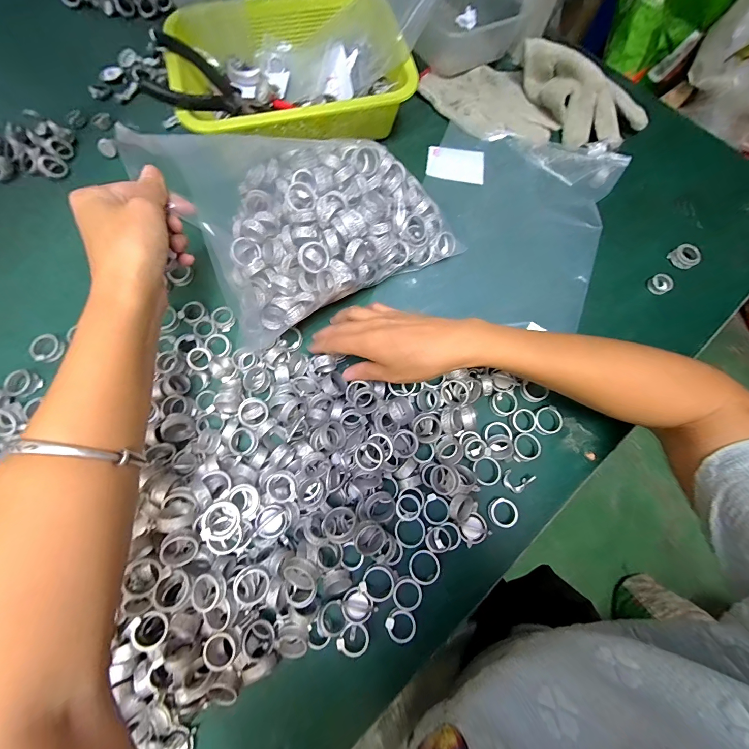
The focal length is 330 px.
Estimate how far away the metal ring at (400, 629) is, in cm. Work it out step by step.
Endpoints: (400, 609), (400, 644)
Physical size ≈ 3.0 cm
Apparent size = 644 - 609 = 35 px
Depth = focal length * physical size / apparent size = 330 * 3.0 / 35 = 28.3 cm
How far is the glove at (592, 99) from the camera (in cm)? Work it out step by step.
Endpoints: (523, 48), (621, 142)
Physical size ≈ 17.9 cm
Apparent size = sqrt((621 - 523)^2 + (142 - 48)^2) = 136 px
Depth = focal length * physical size / apparent size = 330 * 17.9 / 136 = 43.4 cm
